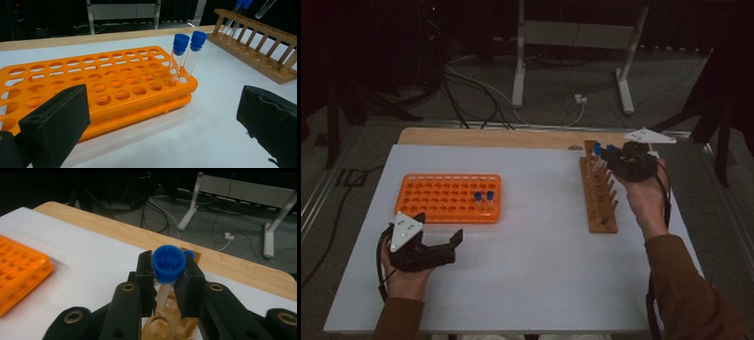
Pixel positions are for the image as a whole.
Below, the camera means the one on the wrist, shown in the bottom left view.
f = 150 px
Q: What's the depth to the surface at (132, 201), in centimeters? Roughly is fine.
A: 158 cm.
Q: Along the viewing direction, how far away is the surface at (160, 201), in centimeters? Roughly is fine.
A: 182 cm.
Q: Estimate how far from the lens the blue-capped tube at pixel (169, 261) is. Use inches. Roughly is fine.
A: 3 in.
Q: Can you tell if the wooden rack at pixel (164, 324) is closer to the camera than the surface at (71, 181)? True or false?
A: True.
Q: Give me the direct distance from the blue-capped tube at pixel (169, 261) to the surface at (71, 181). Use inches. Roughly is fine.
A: 63 in.
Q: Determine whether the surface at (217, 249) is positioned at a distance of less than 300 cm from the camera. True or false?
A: True.
